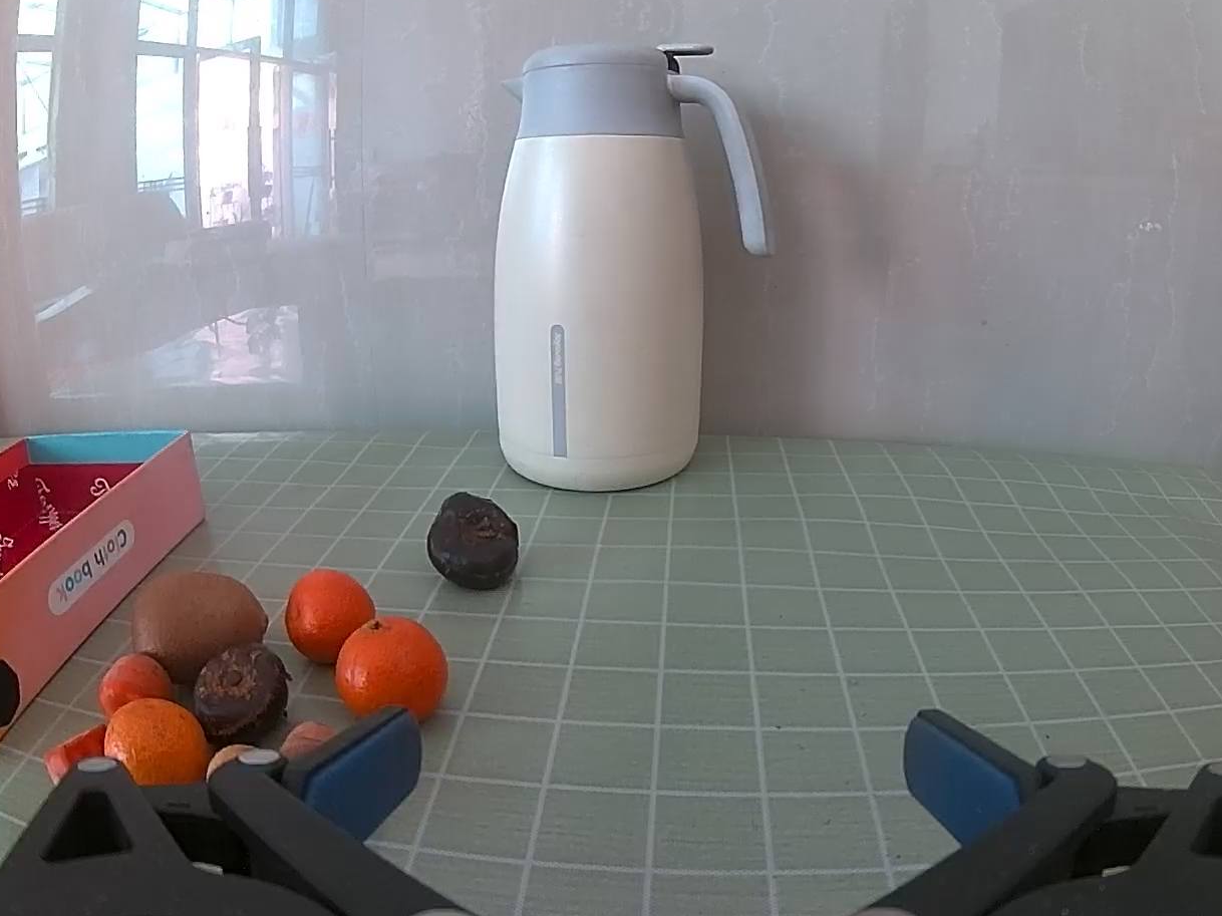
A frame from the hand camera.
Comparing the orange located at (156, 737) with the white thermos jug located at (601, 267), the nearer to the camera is the orange.
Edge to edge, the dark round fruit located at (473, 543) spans forty-five millimetres.
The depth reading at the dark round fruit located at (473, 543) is three hundred fifty millimetres.
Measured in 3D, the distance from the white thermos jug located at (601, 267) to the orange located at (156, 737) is three hundred twenty millimetres.
